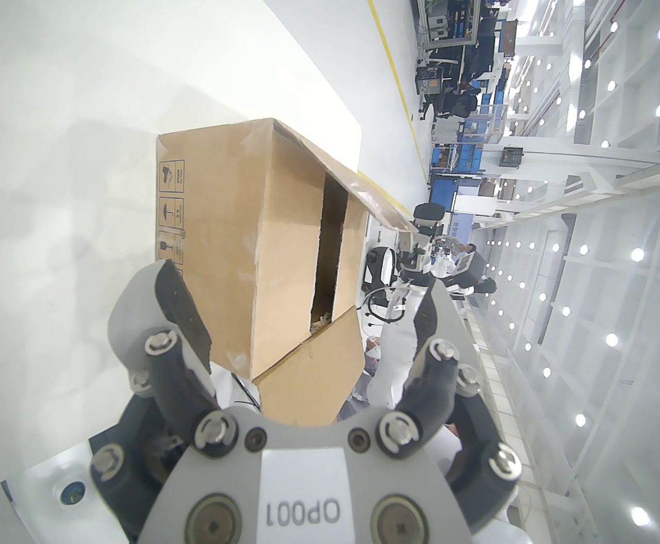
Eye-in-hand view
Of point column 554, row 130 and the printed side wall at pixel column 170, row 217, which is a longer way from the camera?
Point column 554, row 130.
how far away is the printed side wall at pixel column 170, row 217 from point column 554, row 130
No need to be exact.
30 ft.
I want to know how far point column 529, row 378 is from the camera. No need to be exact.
21 ft.
